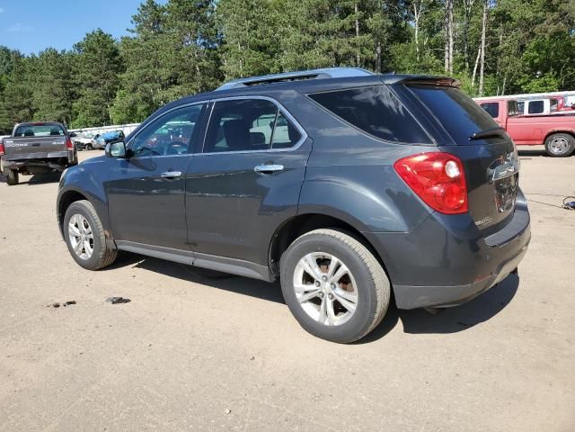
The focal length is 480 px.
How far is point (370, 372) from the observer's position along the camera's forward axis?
9.86ft

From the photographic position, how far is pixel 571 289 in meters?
4.17

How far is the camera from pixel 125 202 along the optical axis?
4.67m

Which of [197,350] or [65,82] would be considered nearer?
[197,350]

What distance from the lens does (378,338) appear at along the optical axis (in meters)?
3.42

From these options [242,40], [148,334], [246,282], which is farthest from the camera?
[242,40]

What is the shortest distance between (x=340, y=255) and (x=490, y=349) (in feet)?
3.90

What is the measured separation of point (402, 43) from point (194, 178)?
165ft

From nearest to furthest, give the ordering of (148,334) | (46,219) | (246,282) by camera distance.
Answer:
(148,334) → (246,282) → (46,219)

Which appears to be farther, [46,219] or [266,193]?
[46,219]

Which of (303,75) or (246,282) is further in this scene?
(246,282)

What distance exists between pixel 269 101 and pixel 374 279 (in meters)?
1.57

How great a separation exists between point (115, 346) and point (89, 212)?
2.04m

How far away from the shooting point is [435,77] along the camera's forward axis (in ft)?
11.3

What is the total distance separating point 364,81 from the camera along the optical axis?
326 cm

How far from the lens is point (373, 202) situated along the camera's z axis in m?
3.00

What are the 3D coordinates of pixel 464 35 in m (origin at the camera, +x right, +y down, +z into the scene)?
(18.12, -18.49, 49.03)

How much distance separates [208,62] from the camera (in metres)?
49.7

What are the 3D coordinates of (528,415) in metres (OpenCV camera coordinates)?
(1.28, 1.05, 2.53)

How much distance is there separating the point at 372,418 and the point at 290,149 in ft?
6.04

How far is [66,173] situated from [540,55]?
43407mm

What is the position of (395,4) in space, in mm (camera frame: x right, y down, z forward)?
(11444, -22271, 50500)

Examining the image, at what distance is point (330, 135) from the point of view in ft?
10.7
